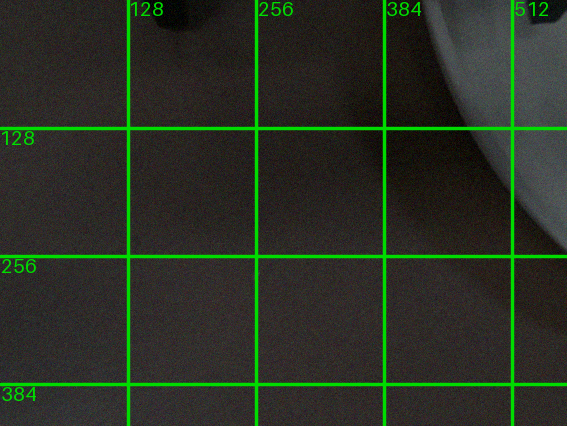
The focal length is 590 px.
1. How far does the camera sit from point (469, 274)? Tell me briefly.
Somewhere near 14.9 centimetres.
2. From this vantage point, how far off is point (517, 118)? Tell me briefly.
Maybe 14.9 centimetres.
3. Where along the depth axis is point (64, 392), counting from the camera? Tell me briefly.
Close to 13.3 centimetres.
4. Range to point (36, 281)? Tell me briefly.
It's roughly 13.6 centimetres from the lens.
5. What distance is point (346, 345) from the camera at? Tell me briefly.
I'd say 14.2 centimetres.
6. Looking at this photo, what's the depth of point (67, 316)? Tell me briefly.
It's about 13.6 centimetres away.
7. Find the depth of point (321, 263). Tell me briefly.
Approximately 14.5 centimetres.
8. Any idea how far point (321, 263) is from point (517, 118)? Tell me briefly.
That's roughly 6.4 centimetres.
